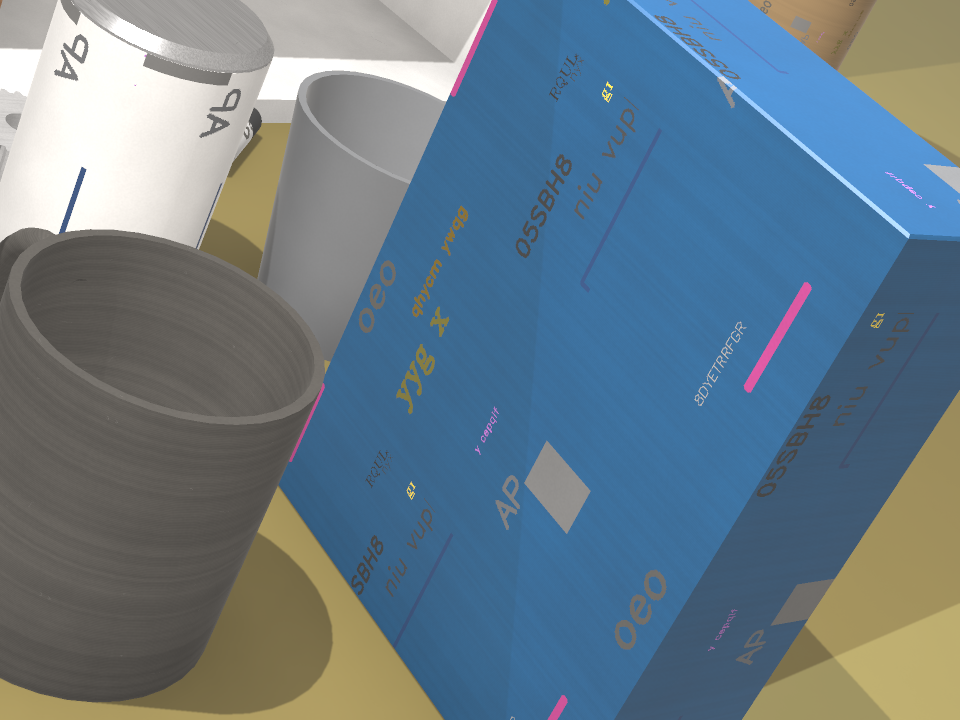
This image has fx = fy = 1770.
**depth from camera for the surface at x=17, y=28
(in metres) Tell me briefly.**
It's roughly 0.770 m from the lens.

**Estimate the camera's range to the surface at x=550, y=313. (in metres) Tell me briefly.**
Looks like 0.492 m.

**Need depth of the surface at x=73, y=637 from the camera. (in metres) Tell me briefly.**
0.463 m or so.

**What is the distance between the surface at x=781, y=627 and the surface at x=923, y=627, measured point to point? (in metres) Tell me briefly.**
My estimate is 0.214 m.

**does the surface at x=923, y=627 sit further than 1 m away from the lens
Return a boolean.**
False

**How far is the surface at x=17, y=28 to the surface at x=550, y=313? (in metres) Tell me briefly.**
Close to 0.378 m.

